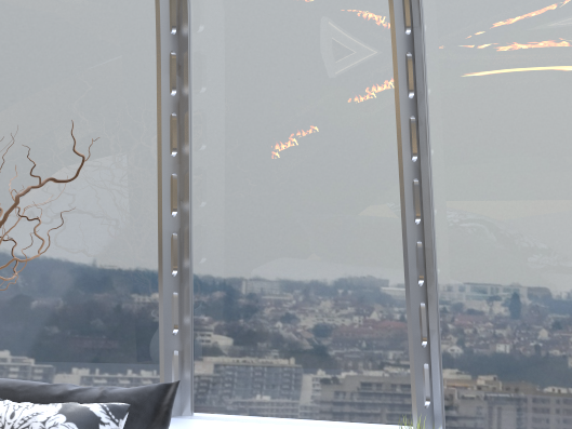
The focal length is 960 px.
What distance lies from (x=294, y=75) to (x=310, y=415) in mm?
1712

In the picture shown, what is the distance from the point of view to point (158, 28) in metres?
4.48

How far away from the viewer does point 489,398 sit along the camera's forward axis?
4.51 m

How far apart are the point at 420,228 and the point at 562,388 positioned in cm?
98

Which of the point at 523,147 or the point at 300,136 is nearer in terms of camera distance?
the point at 523,147

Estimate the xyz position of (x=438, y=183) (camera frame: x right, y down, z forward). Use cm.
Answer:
(73, -15, 453)

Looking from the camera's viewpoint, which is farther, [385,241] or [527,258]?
[385,241]

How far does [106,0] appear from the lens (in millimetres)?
4819

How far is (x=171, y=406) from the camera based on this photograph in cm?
350

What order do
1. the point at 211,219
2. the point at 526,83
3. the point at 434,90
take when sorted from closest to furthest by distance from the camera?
the point at 526,83, the point at 434,90, the point at 211,219

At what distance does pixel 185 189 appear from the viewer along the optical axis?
4.86m

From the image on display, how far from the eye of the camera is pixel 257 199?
4.80 meters

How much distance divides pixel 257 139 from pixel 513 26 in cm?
138

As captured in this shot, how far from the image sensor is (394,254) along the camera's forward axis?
4.69 meters

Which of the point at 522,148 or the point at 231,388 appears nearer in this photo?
the point at 522,148

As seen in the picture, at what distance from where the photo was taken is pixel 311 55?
463 cm

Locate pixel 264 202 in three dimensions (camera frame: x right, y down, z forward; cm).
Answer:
(-11, -6, 480)

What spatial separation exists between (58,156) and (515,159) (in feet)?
7.61

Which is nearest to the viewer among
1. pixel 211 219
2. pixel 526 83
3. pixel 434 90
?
pixel 526 83

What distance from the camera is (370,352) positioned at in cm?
479

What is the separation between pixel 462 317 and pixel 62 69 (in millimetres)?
2352

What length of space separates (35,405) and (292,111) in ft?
6.67

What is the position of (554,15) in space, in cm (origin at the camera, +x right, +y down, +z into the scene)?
(114, -85, 397)
